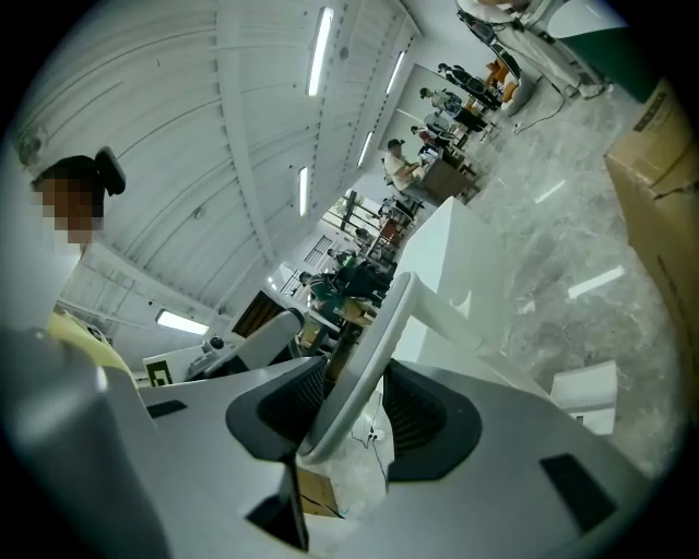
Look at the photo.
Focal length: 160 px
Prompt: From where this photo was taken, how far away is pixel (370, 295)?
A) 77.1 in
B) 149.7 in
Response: A) 77.1 in

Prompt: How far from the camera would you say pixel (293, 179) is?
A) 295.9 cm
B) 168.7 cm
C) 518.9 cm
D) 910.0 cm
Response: A) 295.9 cm

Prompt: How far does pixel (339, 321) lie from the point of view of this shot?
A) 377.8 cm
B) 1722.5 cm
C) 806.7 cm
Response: A) 377.8 cm

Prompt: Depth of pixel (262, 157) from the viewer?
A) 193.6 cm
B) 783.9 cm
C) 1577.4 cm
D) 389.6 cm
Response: A) 193.6 cm

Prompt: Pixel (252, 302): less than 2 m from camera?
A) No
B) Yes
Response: A) No

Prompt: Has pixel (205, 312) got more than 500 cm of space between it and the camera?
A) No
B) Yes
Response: A) No

